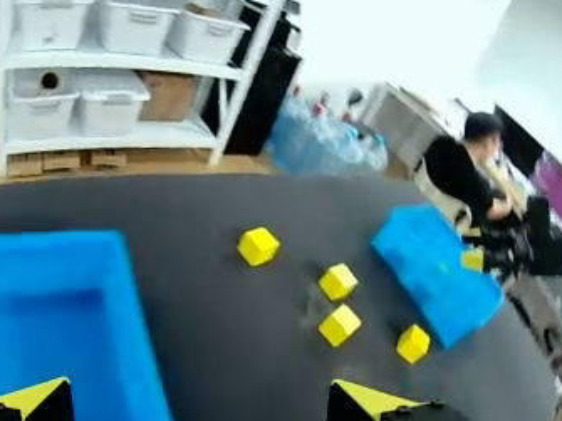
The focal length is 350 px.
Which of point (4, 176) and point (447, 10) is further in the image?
point (447, 10)

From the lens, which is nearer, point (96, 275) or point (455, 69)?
point (96, 275)

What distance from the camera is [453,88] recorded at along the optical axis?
130.45 inches

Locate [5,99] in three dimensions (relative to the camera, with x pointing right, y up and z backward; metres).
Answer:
(-1.044, 0.492, -1.041)

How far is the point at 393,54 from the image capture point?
268.2 centimetres

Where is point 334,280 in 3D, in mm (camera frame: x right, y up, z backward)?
(68, -85, -430)

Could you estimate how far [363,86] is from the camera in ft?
9.069

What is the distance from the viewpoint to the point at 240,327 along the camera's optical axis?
1.123ft

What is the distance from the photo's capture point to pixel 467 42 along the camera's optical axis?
297.2 centimetres

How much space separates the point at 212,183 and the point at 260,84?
4.663 ft

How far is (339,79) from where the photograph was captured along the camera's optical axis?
260.2 cm

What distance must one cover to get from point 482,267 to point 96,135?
150.2cm

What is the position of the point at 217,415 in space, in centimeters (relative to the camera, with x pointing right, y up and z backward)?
(-4.8, -17.3, -26.1)

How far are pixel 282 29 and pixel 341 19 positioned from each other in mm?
787

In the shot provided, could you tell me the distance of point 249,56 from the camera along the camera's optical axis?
1.548 metres

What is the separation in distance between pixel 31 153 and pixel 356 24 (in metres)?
2.278

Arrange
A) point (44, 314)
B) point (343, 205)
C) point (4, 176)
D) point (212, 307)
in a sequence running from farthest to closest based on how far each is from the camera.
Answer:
point (4, 176) > point (343, 205) > point (212, 307) > point (44, 314)

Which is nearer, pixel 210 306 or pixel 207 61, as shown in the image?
pixel 210 306

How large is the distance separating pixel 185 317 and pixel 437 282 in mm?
367

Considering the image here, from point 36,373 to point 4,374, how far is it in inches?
1.12

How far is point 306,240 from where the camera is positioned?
506mm

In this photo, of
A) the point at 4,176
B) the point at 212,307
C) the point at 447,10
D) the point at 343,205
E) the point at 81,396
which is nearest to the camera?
the point at 81,396

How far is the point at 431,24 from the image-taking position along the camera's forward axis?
2.637 metres
